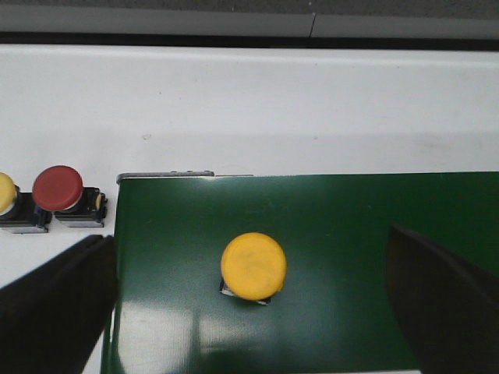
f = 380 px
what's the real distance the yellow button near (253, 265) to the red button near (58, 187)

17.6 cm

